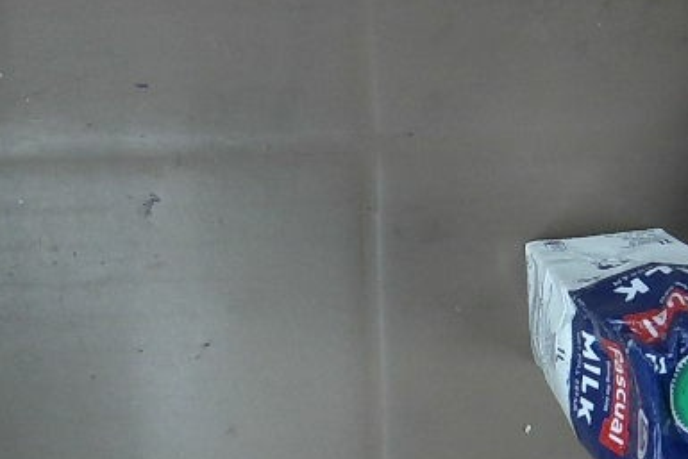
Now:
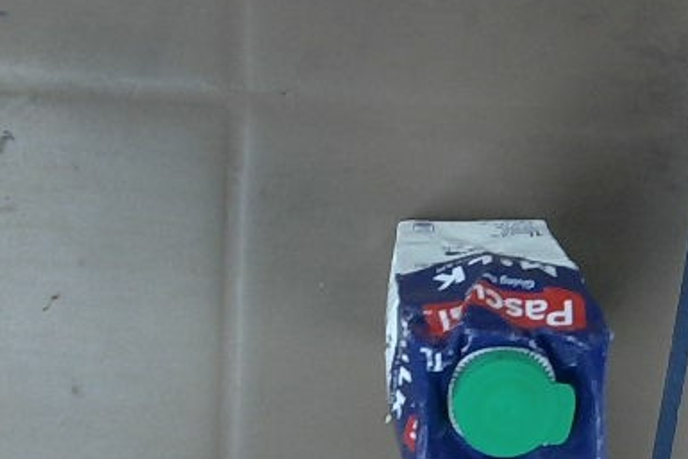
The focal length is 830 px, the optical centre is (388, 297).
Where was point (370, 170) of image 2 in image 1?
[496, 197]
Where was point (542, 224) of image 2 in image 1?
[662, 231]
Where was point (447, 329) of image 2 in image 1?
[658, 335]
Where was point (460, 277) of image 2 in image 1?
[642, 288]
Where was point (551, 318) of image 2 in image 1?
out of view
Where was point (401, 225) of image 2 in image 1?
[530, 246]
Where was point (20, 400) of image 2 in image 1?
[178, 446]
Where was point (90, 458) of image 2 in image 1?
out of view
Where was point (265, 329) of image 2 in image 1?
[406, 355]
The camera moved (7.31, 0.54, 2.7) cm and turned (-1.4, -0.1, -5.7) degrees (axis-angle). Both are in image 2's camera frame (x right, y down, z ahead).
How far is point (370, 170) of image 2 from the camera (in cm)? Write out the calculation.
Same point in image 1: (496, 197)
Lens distortion: small
Corrected for the turn = (496, 197) rotated by (1.4, 0.1, 5.7) degrees = (508, 188)
Parallax in x = 508 - 370 = 138 px
Pixels from centre = 508 - 388 = 120 px
Depth = (focal length · move right - pixels from centre · move ahead) / parallax = (830 · 7.31 - 120 · 2.7) / 138 = (6067.3 - 324) / 138 = 5743.3 / 138 = 41.6 cm
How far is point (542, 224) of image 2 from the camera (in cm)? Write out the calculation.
Same point in image 1: (662, 231)
Lens distortion: small
Corrected for the turn = (662, 231) rotated by (1.4, 0.1, 5.7) degrees = (670, 238)
Parallax in x = 670 - 542 = 128 px
Pixels from centre = 670 - 388 = 282 px
Depth = (focal length · move right - pixels from centre · move ahead) / parallax = (830 · 7.31 - 282 · 2.7) / 128 = (6067.3 - 761.4) / 128 = 5305.9 / 128 = 41.5 cm
